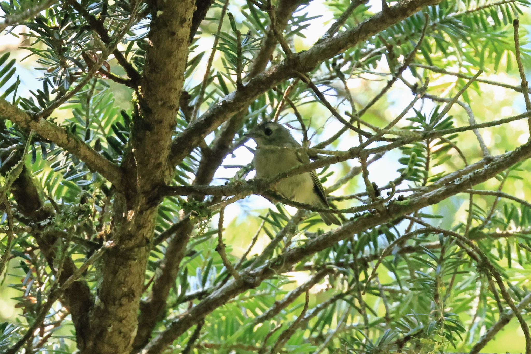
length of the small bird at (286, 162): 0.103 meters
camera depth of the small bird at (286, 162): 0.597 meters
